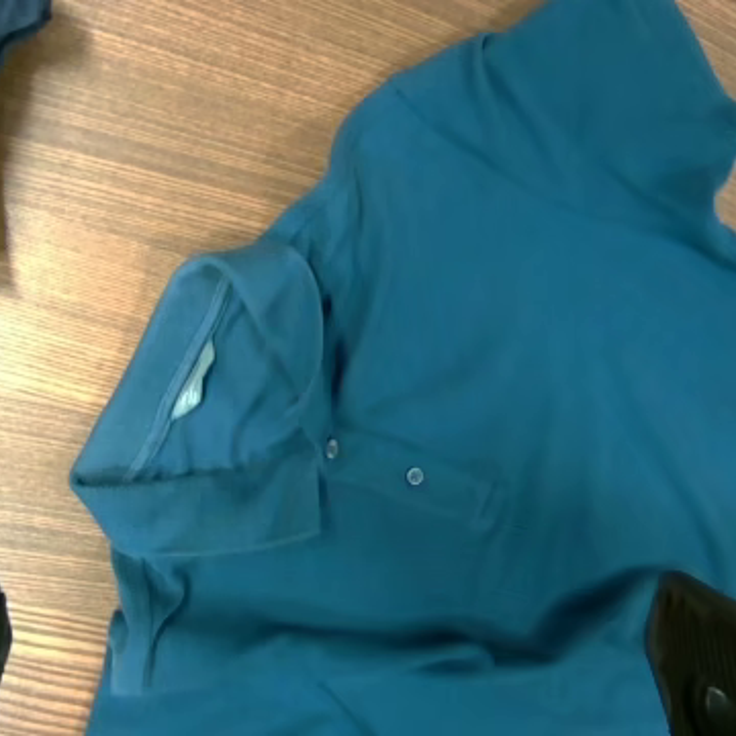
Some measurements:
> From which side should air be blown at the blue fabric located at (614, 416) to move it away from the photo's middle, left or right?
left
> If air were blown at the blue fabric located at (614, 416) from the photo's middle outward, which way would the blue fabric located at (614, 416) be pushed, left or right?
right
